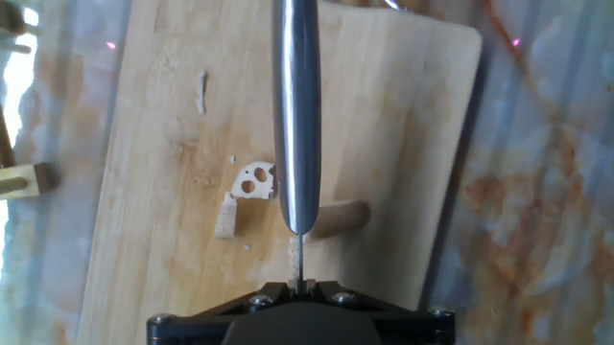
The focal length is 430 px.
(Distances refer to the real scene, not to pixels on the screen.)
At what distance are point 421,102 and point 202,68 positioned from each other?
0.150 metres

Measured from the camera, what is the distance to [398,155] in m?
0.303

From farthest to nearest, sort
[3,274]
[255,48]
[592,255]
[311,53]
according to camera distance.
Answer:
[592,255] → [3,274] → [255,48] → [311,53]

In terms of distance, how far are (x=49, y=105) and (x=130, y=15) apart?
0.289ft

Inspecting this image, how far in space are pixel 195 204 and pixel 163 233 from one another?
1.19 inches

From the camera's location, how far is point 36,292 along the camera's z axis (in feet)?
1.049

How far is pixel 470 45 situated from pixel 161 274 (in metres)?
0.267

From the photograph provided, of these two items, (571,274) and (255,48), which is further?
(571,274)

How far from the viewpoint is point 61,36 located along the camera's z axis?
30.0 centimetres

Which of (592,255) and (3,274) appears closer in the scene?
(3,274)

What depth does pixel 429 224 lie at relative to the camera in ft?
1.018

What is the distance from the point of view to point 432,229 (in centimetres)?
31.1

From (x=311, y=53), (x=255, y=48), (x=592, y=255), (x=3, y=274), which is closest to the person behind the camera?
(x=311, y=53)

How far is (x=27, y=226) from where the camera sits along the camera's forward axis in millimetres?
314

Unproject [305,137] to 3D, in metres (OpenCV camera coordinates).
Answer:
(-0.002, -0.011, 0.147)

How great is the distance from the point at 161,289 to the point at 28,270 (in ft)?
0.332

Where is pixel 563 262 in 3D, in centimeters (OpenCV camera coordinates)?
(19.8, 7.3, 34.0)

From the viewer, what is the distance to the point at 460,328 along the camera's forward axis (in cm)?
34.2

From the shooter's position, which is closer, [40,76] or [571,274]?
[40,76]

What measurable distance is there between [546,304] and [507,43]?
20.4cm

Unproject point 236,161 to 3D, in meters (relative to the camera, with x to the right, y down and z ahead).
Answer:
(-0.051, -0.005, 0.299)

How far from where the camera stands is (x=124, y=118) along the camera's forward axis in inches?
11.52

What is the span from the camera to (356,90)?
29.7 cm
